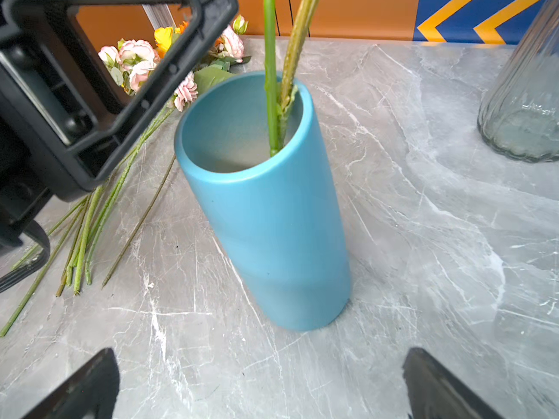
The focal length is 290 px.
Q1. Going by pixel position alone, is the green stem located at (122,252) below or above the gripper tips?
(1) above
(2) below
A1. 1

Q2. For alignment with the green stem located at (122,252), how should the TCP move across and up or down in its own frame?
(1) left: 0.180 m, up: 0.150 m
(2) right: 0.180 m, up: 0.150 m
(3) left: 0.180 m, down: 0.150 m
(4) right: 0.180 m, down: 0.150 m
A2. 3

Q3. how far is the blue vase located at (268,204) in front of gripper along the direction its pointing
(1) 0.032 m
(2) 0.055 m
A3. 2

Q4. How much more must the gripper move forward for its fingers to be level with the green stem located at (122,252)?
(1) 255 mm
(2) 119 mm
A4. 1

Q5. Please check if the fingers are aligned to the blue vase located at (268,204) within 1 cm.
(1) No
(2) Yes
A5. 1

